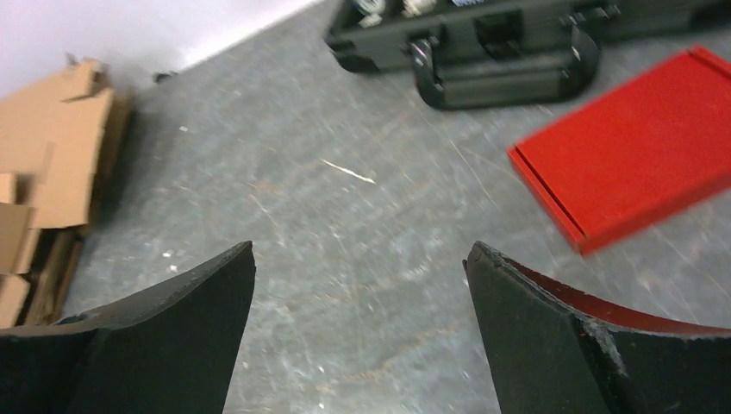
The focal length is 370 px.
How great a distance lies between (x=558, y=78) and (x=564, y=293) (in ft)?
0.751

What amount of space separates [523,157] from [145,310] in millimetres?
239

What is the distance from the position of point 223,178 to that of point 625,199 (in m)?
0.383

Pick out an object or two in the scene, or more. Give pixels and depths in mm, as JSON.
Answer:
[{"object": "red lid", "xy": [639, 165], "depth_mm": 216}]

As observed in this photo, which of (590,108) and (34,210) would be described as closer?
(590,108)

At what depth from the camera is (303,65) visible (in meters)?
0.463

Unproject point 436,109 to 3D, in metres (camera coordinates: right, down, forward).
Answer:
(0.065, -0.088, 0.334)

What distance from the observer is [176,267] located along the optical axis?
39.7 cm

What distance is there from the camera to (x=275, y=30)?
539mm

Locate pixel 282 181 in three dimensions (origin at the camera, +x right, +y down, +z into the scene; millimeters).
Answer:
(-84, -27, 384)

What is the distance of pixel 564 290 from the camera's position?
9.4 centimetres

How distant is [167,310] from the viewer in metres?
0.083

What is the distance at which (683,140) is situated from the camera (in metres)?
0.211

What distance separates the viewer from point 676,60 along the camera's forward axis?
0.763 feet

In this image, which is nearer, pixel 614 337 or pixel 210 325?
pixel 614 337

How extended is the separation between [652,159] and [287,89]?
0.375 metres

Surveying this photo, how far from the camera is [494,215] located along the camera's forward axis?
10.51 inches

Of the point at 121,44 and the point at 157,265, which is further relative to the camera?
the point at 121,44
